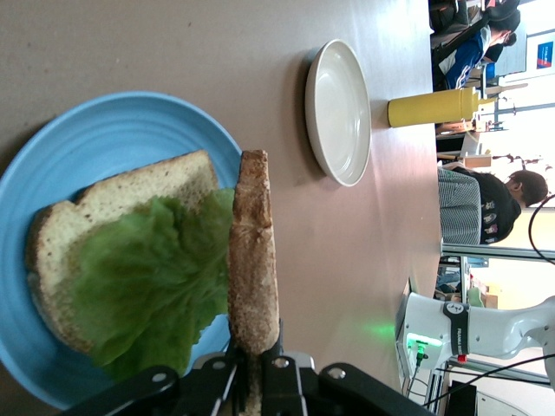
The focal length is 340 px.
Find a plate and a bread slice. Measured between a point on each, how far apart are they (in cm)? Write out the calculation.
Plate: at (336, 94), depth ≈ 49.9 cm
Bread slice: at (186, 178), depth ≈ 24.7 cm
Offset in the image plane ≈ 21.3 cm
Depth offset = 49.9 - 24.7 = 25.2 cm
Straight-line distance = √(offset in the image plane² + depth offset²) = √(21.3² + 25.2²) = 33.0 cm
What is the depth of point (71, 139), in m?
0.187
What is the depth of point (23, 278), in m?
0.173
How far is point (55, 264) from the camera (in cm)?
18.0
